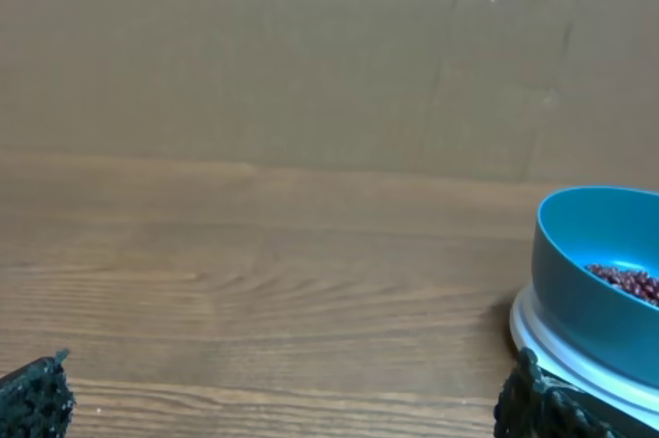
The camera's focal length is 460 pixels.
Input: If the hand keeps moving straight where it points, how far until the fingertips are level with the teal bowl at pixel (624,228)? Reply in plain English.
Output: The forward offset of the teal bowl from the gripper's fingertips along the tool axis is 250 mm.
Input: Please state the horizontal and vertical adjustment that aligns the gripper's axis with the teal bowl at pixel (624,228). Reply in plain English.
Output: The sideways and vertical offset from the gripper's axis to the teal bowl at pixel (624,228) is 262 mm right and 89 mm down.
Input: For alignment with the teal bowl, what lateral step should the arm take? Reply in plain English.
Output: The side-to-side move that centers the gripper on the teal bowl is 262 mm right.
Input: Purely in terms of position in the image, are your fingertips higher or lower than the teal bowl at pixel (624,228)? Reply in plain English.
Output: In the image, the fingertips appear lower than the teal bowl at pixel (624,228).
